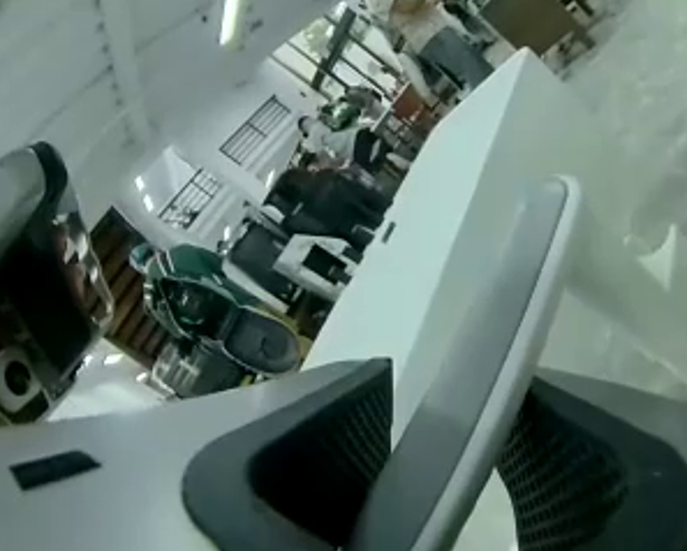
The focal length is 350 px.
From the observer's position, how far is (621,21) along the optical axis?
4.584 feet

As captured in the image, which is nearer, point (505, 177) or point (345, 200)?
point (505, 177)

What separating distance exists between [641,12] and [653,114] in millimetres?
1136

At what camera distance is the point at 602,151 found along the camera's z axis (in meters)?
0.963

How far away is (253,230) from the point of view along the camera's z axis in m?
4.065

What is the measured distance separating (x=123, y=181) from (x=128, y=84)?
127.2cm

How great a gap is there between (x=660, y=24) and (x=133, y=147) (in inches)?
188.45

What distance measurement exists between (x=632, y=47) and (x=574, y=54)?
0.719m

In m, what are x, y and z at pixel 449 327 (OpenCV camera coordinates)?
(0.207, 0.109, 0.687)

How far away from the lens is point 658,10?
1064 millimetres

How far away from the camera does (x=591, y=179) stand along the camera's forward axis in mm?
894

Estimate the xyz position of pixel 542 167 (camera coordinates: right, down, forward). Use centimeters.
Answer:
(56.0, -29.4, 85.0)

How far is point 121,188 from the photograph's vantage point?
12.206ft

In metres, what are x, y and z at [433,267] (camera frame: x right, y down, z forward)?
(0.197, -0.014, 0.762)

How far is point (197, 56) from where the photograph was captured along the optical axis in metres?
3.493

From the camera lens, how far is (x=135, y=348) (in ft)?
14.569

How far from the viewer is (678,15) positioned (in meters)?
0.893

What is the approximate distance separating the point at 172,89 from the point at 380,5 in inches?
108.83

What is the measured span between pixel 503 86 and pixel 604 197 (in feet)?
1.748
